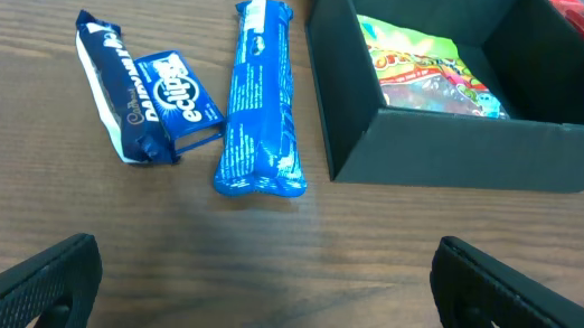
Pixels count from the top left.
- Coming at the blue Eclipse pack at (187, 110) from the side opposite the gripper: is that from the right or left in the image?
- Left
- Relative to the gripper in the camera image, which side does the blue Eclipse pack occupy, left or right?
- Left
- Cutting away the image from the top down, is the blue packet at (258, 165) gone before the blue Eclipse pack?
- No
